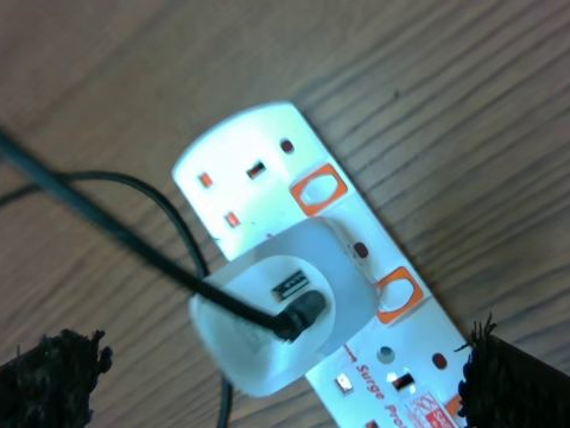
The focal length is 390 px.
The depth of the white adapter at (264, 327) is 10.0 cm.
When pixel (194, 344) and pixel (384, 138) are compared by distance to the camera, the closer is pixel (384, 138).
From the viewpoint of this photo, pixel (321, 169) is 16.7 cm away.
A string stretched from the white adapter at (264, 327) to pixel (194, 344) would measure 12.5 cm.
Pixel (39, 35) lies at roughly 22.6 cm from the camera.
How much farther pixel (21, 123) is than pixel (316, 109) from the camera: 4.5 cm.
